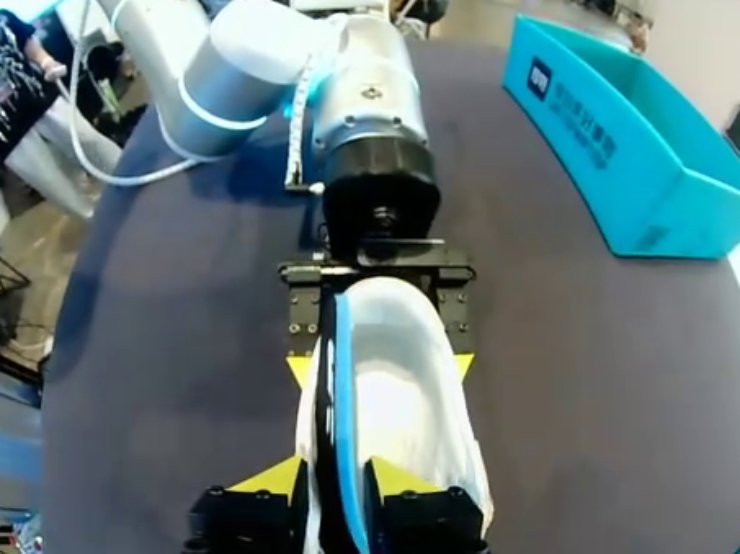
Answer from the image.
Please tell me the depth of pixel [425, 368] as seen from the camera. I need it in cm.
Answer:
15.4
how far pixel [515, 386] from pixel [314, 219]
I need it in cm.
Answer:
23.7
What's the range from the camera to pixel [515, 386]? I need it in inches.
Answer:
9.7
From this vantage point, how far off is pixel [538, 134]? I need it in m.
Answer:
0.423
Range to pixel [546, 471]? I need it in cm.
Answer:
20.9
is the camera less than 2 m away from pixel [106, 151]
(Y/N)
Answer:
Y
